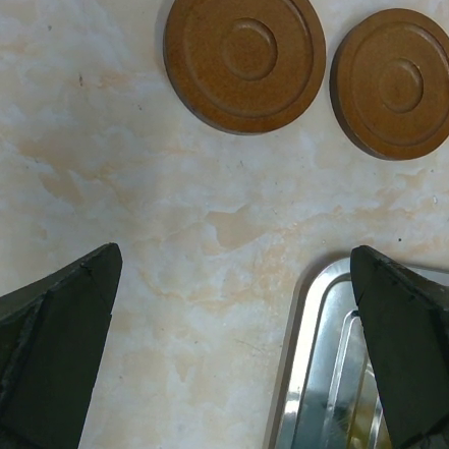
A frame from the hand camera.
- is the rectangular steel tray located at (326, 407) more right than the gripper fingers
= Yep.
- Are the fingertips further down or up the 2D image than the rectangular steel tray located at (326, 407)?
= Up.
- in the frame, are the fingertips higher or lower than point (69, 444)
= Higher.
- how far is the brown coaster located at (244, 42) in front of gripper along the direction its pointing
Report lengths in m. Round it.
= 0.17
